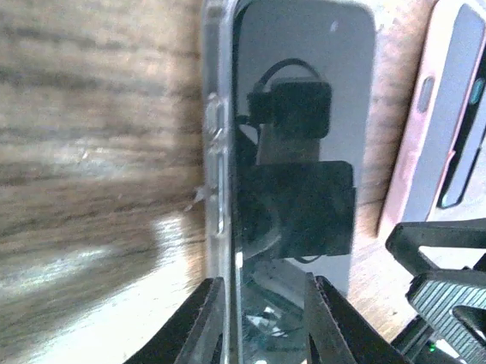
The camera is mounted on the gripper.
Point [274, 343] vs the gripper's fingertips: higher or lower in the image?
lower

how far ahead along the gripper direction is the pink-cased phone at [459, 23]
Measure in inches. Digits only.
4.9

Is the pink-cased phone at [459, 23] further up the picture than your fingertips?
yes

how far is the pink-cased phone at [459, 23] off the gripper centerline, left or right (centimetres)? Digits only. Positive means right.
+10.5

